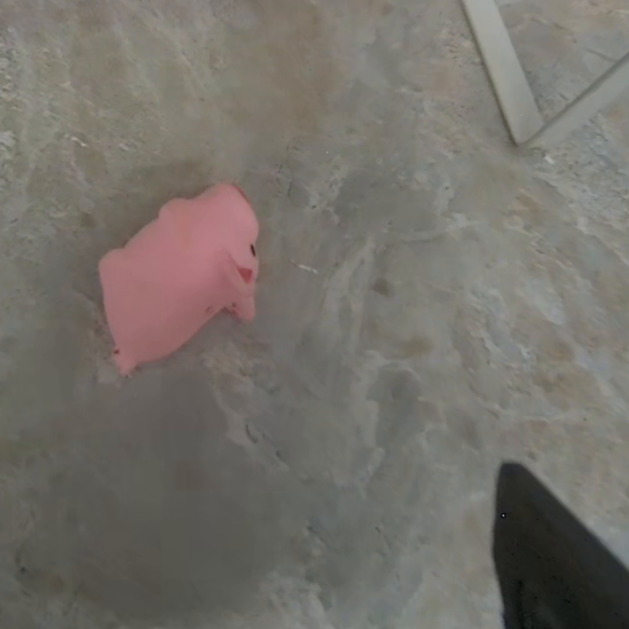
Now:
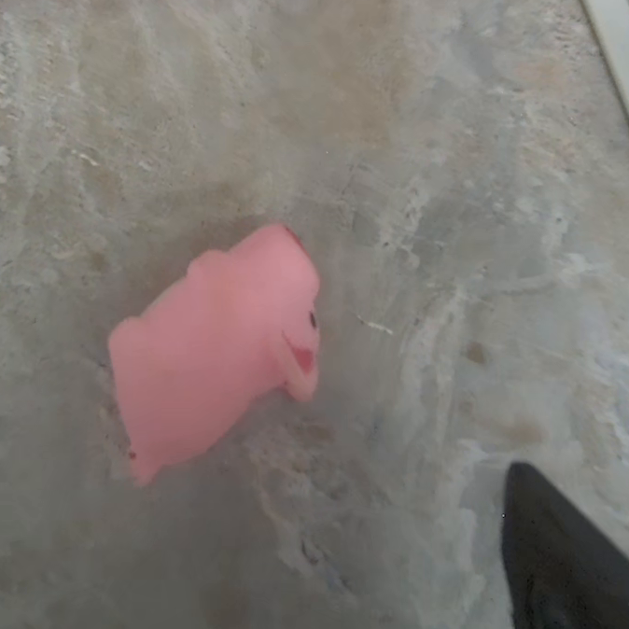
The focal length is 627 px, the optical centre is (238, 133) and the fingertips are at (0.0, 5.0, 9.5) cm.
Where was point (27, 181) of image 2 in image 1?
[29, 158]
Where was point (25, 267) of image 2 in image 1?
[28, 224]
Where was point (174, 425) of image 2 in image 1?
[149, 327]
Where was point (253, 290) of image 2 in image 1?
[209, 226]
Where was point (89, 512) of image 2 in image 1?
[80, 407]
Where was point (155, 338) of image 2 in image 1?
[133, 262]
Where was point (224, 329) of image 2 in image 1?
[187, 254]
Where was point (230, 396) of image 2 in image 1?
[191, 304]
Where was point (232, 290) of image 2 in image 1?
[193, 226]
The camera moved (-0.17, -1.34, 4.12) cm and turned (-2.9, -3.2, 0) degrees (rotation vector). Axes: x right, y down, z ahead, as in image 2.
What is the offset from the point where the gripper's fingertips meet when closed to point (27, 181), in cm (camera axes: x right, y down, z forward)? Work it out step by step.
Match in image 1: (29, 158)
Lens distortion: small
With the camera's turn undone = (29, 158) rotated by (2.9, 3.2, 0) degrees = (67, 126)
Parallax in y = 126 - 181 = -55 px
Pixels from centre = 126 - 133 = -7 px
Depth = (focal length × move down - pixels from centre × move ahead) / parallax = (627 × (-1.34) - (-7) × 4.12) / (-55) = (-840.18 - (-28.84)) / (-55) = -811.34 / (-55) = 14.8 cm
Right of the camera = (x - centre x) × depth / focal length = (27 - 238) × 14.8 / 627 = -5.0 cm
Down from the camera = (y - centre y) × depth / focal length = (181 - 133) × 14.8 / 627 = 1.1 cm
Offset = (right, down, depth) - fingertips = (-5.0, 1.1, 14.8) - (0.0, 5.0, 9.5) = (-5.0, -3.9, 5.3) cm
Would the fingertips close on that exact spot? no
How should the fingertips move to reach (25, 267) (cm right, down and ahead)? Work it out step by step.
Match in image 1: (28, 224)
Lens distortion: small
With the camera's turn undone = (28, 224) rotated by (2.9, 3.2, 0) degrees = (67, 191)
Parallax in y = 191 - 267 = -76 px
Pixels from centre = 191 - 133 = 58 px
Depth = (focal length × move down - pixels from centre × move ahead) / parallax = (627 × (-1.34) - 58 × 4.12) / (-76) = (-840.18 - 238.96) / (-76) = -1079.14 / (-76) = 14.2 cm
Right of the camera ≈ -4.8 cm
Down from the camera ≈ 2.8 cm
Offset = (right, down, depth) - fingertips = (-4.8, 2.8, 14.2) - (0.0, 5.0, 9.5) = (-4.8, -2.2, 4.7) cm
Would the fingertips close on that exact spot? no
